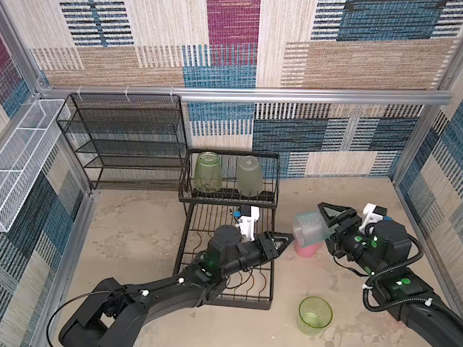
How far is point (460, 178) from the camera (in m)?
0.931
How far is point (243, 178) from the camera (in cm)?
92.9
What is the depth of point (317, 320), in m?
0.886
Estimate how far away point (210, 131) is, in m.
1.111
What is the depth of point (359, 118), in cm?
108.3
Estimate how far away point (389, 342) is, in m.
0.856
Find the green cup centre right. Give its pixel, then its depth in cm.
(315, 314), 89.5 cm
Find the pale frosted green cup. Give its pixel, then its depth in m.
(250, 167), 0.856 m
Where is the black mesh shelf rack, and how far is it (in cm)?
(124, 141), 112.8 cm
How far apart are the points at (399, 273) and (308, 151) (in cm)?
65.6
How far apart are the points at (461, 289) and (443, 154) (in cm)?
41.3
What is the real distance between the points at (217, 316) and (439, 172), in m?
0.824
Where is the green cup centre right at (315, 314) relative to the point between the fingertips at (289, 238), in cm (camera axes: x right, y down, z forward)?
9.0, 21.6, 9.1
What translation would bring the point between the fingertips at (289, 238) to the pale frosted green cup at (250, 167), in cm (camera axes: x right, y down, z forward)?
-9.4, -18.5, 5.2
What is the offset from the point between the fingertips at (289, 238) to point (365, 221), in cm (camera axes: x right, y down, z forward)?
15.4, -4.7, -8.3
